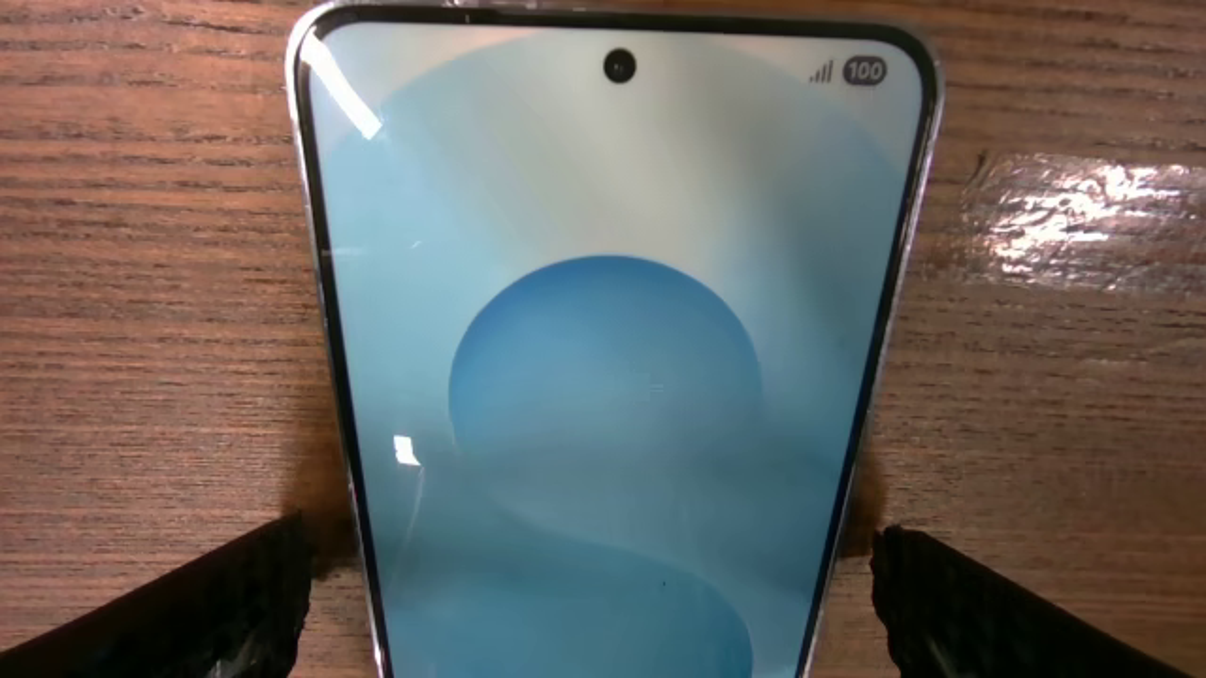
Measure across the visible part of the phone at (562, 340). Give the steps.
Actual size: about 7.5 cm
Edges: (328, 340), (882, 340)
Size in the image = 882 - 328 = 554 px
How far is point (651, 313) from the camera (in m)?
0.08
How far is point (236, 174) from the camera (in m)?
0.07
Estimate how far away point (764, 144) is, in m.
0.07
